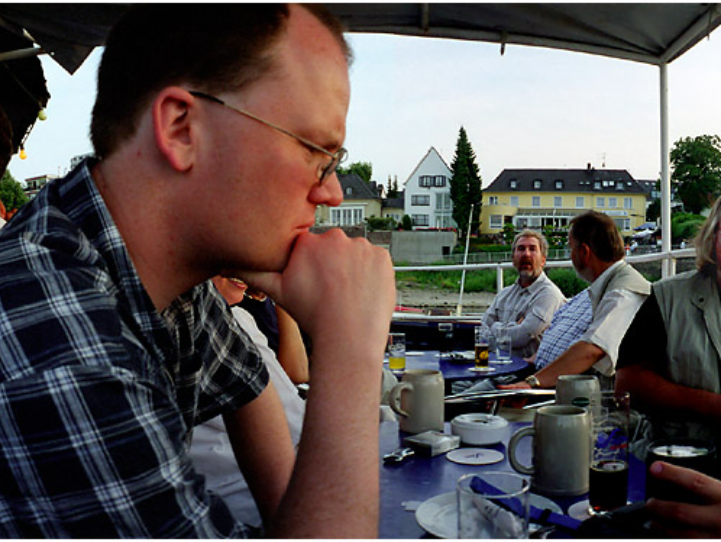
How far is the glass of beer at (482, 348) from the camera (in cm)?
330.3
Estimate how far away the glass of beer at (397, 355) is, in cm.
323.6
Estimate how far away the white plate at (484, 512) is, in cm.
112.4
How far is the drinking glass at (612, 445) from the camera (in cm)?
129.7
